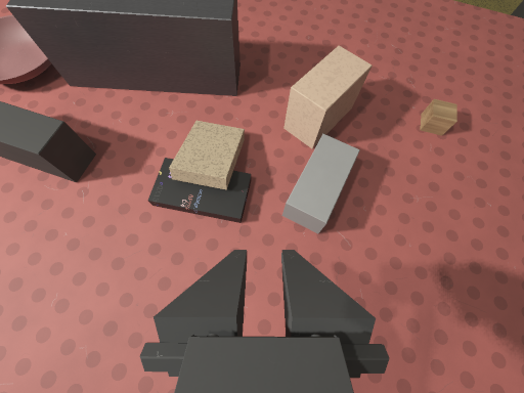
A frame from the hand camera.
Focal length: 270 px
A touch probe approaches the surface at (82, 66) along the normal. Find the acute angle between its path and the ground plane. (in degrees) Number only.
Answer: 0
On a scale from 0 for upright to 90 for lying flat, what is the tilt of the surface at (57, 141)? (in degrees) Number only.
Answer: 0
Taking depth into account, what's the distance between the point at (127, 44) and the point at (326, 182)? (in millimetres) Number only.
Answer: 277
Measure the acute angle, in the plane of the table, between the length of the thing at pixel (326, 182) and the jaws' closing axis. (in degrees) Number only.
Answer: 62
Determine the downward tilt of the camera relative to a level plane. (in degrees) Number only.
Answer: 67
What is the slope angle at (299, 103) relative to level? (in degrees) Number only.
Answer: 90
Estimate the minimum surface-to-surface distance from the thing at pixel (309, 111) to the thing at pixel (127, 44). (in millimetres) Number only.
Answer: 83
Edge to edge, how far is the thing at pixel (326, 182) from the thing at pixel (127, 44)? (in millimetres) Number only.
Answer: 137
